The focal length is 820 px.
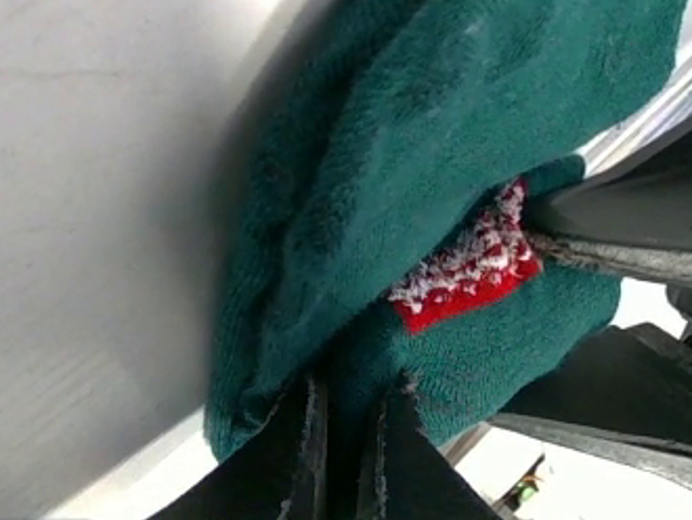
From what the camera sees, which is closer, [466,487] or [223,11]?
[223,11]

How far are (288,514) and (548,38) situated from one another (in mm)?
69

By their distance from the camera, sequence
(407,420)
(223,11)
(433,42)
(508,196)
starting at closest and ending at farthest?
(223,11)
(433,42)
(407,420)
(508,196)

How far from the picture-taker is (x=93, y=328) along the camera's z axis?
0.09m

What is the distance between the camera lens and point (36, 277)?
0.234 feet

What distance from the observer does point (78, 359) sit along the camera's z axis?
8.9 cm

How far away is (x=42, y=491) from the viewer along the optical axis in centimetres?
10.8

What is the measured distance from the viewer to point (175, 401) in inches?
4.82

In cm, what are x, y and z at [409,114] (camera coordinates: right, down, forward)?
(0.7, -1.7, 9.5)

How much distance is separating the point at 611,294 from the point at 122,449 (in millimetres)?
97

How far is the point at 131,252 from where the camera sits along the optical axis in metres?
0.08

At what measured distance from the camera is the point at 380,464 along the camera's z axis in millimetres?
97

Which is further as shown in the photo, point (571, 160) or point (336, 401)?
point (571, 160)

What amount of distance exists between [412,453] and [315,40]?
51mm

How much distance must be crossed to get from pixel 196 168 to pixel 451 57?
3.2 centimetres

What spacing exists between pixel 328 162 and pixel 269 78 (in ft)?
0.06

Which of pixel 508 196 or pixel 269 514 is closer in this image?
pixel 269 514

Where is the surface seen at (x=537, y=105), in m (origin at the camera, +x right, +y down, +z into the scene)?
(0.029, -0.023, 0.121)

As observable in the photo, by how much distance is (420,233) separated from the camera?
0.12 meters

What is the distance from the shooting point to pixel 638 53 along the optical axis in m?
0.13

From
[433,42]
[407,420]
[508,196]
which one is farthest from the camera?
[508,196]

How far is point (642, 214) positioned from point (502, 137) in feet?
0.17

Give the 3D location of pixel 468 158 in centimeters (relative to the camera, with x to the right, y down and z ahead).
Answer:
(1.8, -1.5, 11.8)
